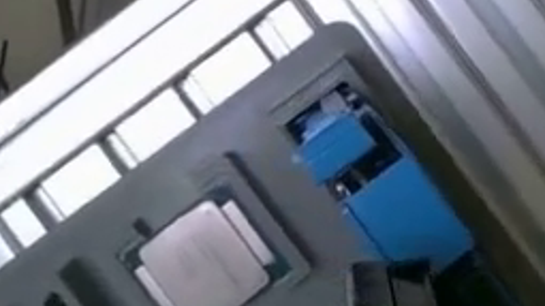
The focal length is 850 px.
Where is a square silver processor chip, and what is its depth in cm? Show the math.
Pixel: (204, 262)
Endpoints: (156, 301), (253, 230)
Span in the image = √((253 − 156)² + (301 − 230)²) = 120 px
Real span ≈ 4.8 cm
Depth = focal length × real span ÷ span in the image = 850 × 4.8 ÷ 120 = 34.0 cm
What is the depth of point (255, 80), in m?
0.35
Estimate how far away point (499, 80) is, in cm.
35.1
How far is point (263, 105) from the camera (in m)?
0.34
